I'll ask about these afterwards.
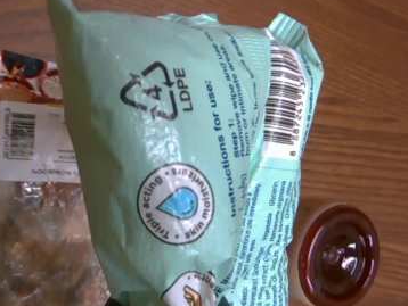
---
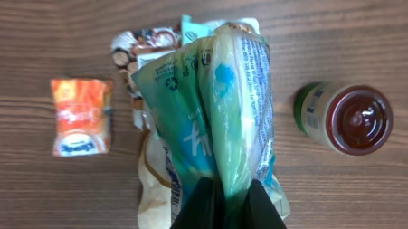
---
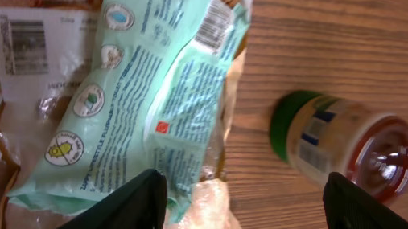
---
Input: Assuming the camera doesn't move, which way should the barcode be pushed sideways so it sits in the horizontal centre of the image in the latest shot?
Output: right
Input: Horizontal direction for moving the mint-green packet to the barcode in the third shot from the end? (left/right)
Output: right
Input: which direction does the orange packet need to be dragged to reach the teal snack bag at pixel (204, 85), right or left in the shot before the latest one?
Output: right
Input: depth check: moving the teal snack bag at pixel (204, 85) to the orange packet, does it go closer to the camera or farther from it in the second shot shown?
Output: farther
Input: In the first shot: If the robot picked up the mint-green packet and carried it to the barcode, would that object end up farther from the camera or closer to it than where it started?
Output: farther
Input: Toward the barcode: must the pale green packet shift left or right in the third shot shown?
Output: left
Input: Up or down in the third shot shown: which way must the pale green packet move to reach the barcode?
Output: up
